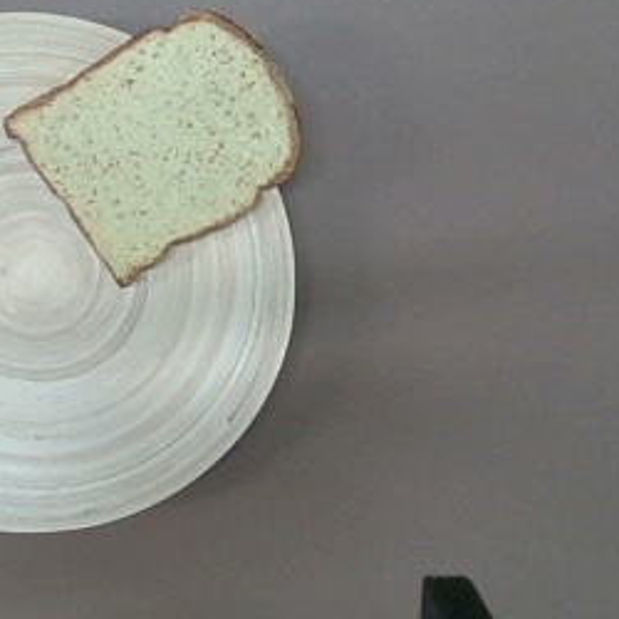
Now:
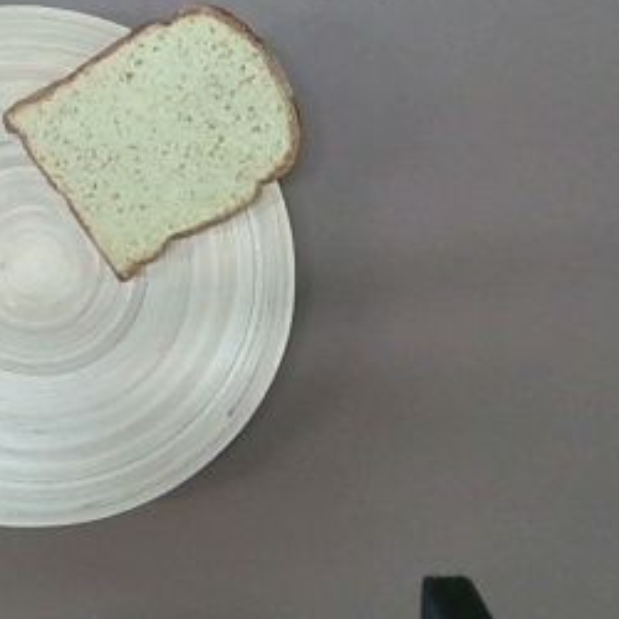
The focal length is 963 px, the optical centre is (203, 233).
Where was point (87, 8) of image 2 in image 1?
[89, 15]
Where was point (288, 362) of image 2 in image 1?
[288, 368]
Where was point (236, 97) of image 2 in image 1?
[236, 104]
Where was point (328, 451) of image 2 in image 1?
[328, 457]
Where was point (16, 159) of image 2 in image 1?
[16, 165]
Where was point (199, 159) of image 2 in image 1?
[199, 165]
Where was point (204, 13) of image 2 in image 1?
[204, 20]
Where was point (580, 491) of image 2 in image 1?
[580, 497]
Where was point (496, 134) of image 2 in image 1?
[496, 140]
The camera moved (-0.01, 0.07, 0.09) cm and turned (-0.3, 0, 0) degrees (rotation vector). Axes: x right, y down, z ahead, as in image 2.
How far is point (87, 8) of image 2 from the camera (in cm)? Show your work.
Match in image 1: (89, 15)
Lens distortion: small
Without the rotation = (89, 15) rotated by (0.3, 0, 0) degrees = (89, 10)
Parallax in x = 89 − 87 = 2 px, too small to triangulate
Depth ≈ 54.9 cm
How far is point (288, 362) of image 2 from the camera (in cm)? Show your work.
Match in image 1: (288, 368)
Lens distortion: small
Without the rotation = (288, 368) rotated by (0.3, 0, 0) degrees = (288, 363)
Parallax in y = 363 − 362 = 1 px, too small to triangulate
Depth ≈ 58.4 cm
